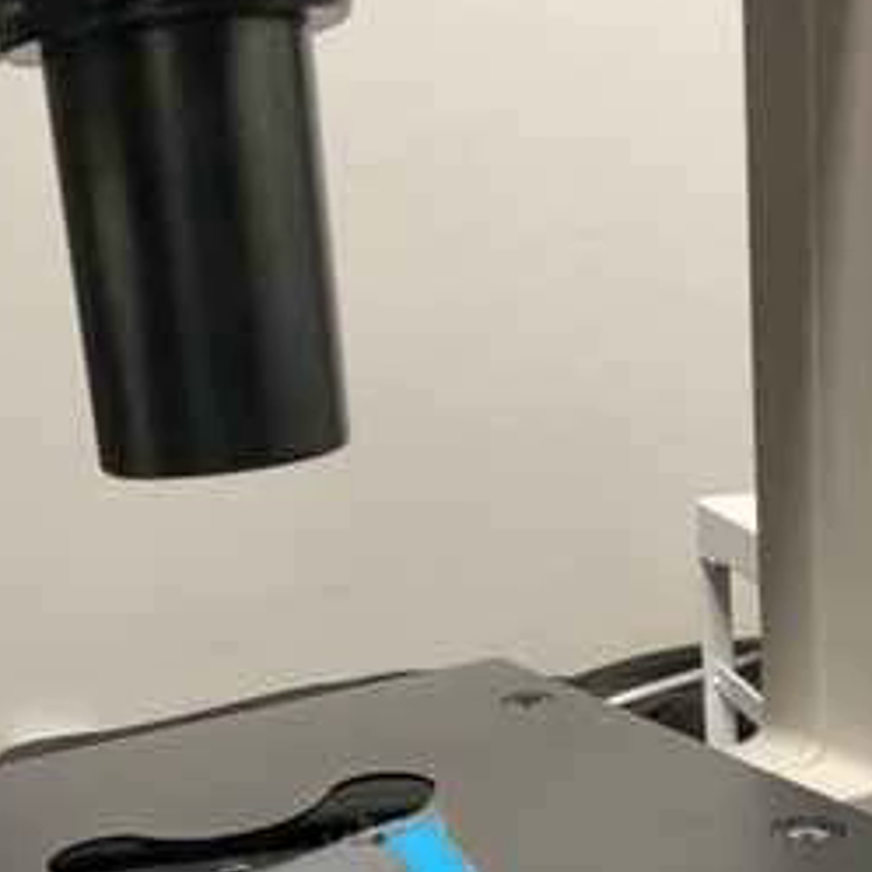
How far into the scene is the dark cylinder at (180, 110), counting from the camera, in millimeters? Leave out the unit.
240
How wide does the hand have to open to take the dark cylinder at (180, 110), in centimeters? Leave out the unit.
4.1
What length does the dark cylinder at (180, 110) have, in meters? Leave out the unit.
0.069
